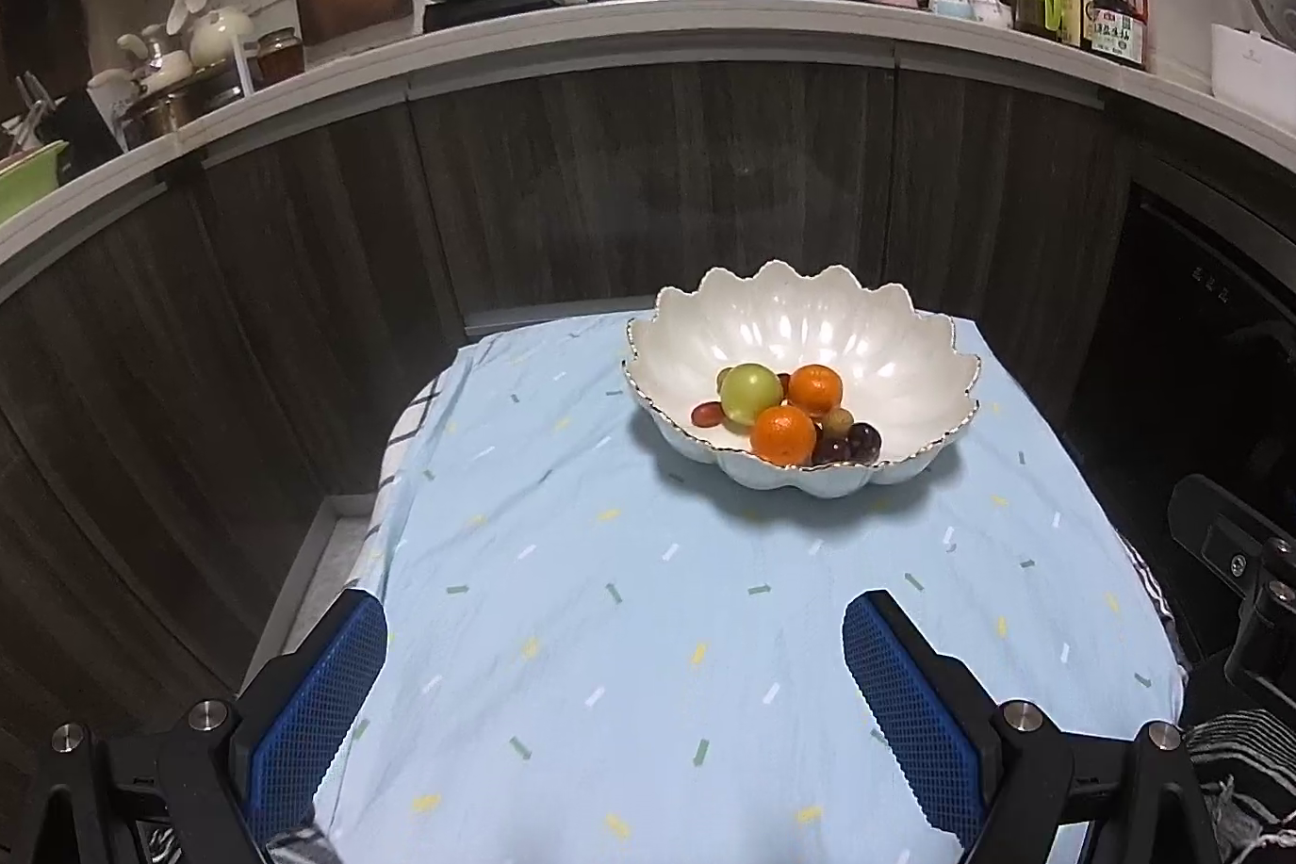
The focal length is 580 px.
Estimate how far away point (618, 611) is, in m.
0.34
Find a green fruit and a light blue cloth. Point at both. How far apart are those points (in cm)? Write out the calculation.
Green fruit: at (749, 390), depth ≈ 43.0 cm
Light blue cloth: at (613, 781), depth ≈ 25.8 cm
Difference in the image plane ≈ 23.4 cm
Depth difference = 43.0 - 25.8 = 17.2 cm
Total distance = √(difference in the image plane² + depth difference²) = √(23.4² + 17.2²) = 29.0 cm
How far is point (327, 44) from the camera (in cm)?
93.5
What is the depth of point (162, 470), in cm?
60.8
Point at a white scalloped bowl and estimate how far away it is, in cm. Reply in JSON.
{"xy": [906, 382], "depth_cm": 46.2}
